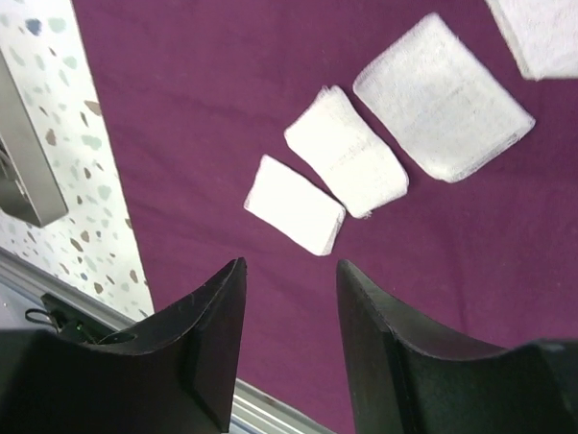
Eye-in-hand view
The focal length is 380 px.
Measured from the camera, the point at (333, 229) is 0.243 metres away.
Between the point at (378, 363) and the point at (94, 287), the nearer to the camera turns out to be the point at (378, 363).
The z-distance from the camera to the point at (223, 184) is 0.274 metres.
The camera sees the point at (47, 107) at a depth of 0.340 metres.
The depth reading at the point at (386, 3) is 0.167 metres.
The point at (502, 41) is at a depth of 0.153 metres.
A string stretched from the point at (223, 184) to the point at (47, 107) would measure 0.197 metres.
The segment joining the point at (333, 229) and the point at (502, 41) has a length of 0.134 metres.
